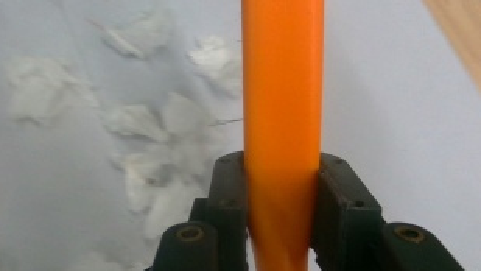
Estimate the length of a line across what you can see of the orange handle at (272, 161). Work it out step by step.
True size ≈ 2.0 cm
Edge pixels: (246, 161), (318, 161)
Size in pixels = 318 − 246 = 72 px
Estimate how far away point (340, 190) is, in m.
0.082
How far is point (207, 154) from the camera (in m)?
0.240
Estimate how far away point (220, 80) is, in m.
0.257
